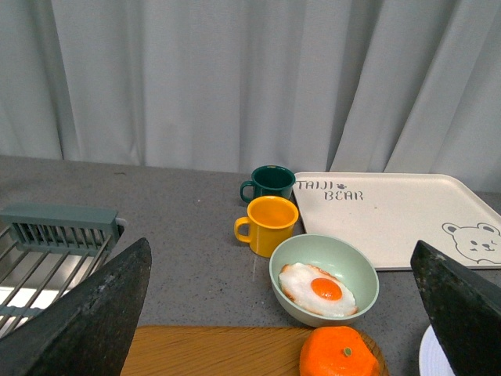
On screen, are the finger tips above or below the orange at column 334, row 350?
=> above
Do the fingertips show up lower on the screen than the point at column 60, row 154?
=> yes
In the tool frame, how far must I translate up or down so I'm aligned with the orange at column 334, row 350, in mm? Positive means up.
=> -205
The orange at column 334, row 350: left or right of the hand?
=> right
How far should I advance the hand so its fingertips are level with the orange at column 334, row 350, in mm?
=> 98
